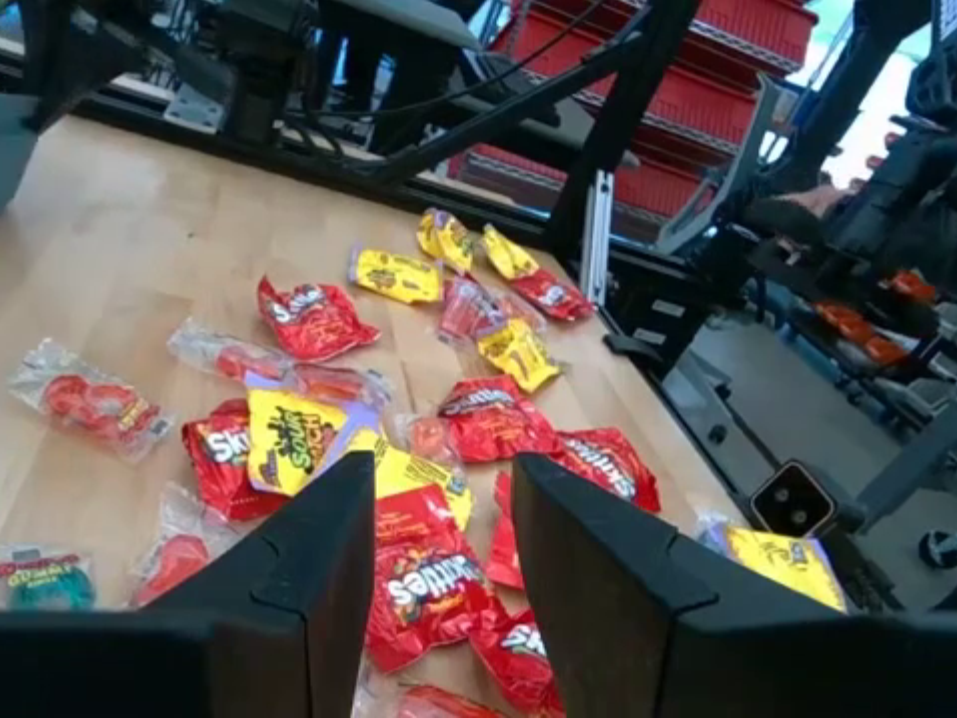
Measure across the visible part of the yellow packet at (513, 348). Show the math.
Physical span ≈ 5.2 cm
Endpoints: (495, 328), (541, 381)
Apparent span = √((541 − 495)² + (381 − 328)²) = 70 px
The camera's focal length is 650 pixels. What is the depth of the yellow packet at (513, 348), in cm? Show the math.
Depth = focal length × physical span ÷ apparent span = 650 × 5.2 ÷ 70 = 48.3 cm
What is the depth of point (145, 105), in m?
0.64
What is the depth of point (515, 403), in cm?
42.4
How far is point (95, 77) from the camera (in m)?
0.39
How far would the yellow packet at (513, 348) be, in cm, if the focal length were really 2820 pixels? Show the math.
Depth = focal length × physical span ÷ apparent span = 2820 × 5.2 ÷ 70 = 209.5 cm
